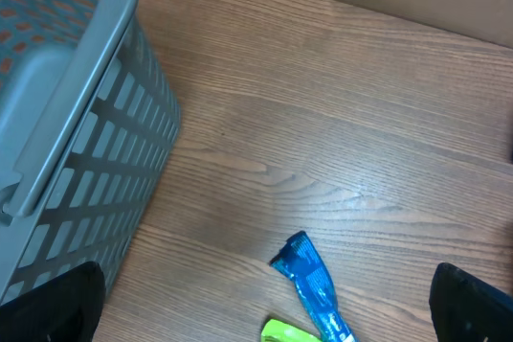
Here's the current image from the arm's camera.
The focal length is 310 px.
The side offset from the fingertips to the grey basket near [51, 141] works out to 101 millimetres left.
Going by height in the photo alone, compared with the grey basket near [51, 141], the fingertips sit lower.
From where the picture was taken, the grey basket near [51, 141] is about 148 millimetres away.
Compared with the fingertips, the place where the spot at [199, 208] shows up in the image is higher.
